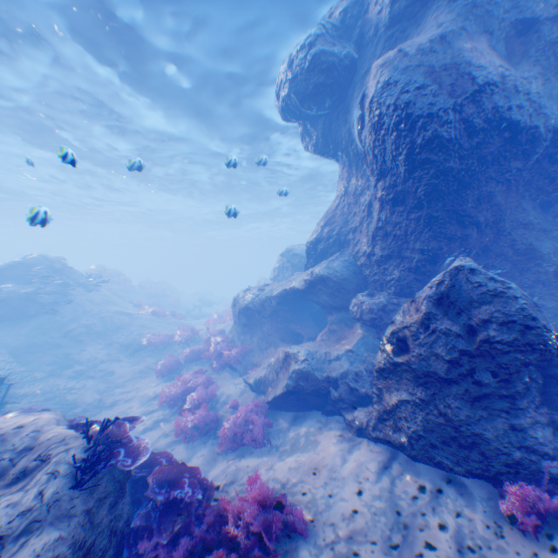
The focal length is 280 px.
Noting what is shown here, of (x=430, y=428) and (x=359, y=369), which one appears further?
(x=359, y=369)

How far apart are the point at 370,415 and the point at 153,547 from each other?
428 cm

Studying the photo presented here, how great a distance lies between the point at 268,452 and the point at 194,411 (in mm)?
3211

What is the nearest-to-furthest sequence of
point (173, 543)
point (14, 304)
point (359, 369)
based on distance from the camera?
point (173, 543)
point (359, 369)
point (14, 304)

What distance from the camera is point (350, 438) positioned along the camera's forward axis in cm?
653

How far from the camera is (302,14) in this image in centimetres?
1004

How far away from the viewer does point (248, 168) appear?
79.0ft

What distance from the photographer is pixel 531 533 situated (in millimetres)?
3805

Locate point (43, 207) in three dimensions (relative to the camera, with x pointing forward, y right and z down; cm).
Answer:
(588, -497, -152)

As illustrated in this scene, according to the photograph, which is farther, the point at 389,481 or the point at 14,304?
the point at 14,304

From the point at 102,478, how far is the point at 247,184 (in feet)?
88.6

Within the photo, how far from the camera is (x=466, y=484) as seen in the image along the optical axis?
4.78m

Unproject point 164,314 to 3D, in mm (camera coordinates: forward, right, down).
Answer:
(19938, -8193, 2523)

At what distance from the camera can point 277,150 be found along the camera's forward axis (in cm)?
2066

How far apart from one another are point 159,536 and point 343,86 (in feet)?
37.3

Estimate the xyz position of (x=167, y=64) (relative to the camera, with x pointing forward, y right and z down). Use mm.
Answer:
(12359, -4924, -9521)

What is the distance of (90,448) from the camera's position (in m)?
4.12

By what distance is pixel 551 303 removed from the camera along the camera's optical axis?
741cm

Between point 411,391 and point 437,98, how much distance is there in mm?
5826

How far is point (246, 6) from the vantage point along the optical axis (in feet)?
32.0

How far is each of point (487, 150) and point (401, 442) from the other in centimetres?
631

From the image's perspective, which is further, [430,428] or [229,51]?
[229,51]

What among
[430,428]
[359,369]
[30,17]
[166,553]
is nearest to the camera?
[166,553]
